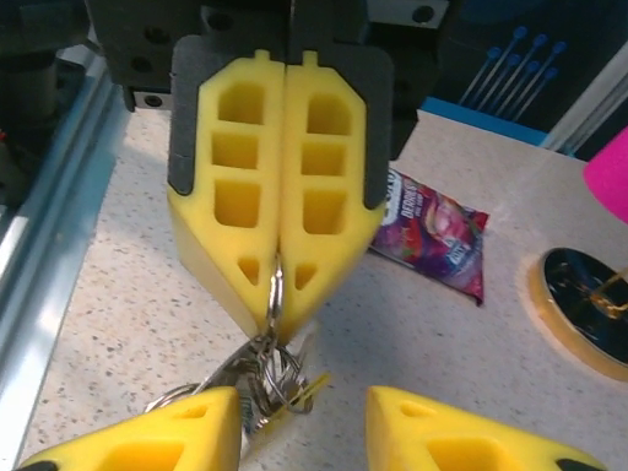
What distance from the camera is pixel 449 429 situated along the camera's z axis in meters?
0.073

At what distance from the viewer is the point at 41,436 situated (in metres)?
0.256

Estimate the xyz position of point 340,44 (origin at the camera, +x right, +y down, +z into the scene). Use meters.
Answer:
(0.006, -0.047, 0.119)

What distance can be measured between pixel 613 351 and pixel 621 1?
53.2 centimetres

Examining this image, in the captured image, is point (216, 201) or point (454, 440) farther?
point (216, 201)

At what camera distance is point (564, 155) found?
0.858 meters

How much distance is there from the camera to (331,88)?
116 millimetres

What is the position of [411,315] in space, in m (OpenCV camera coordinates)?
(0.085, 0.070, 0.425)

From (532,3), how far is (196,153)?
744 millimetres

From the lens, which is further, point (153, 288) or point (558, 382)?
point (558, 382)

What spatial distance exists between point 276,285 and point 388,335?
1.021 ft

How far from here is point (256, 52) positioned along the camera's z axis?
0.116 meters

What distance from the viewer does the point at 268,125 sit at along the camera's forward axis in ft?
0.363

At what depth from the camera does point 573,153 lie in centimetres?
85.5

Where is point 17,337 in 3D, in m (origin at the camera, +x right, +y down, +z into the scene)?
(-0.185, 0.064, 0.291)

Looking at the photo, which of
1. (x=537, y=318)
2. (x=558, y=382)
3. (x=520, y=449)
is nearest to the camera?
(x=520, y=449)

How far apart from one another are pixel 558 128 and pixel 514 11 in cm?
24.4

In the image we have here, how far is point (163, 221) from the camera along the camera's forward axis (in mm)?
391

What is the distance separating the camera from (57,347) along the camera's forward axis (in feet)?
0.955

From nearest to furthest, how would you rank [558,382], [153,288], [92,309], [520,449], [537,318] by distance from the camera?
[520,449] → [92,309] → [153,288] → [558,382] → [537,318]

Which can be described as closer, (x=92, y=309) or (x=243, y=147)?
(x=243, y=147)

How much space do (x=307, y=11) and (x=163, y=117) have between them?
398 millimetres

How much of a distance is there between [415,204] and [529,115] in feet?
1.565
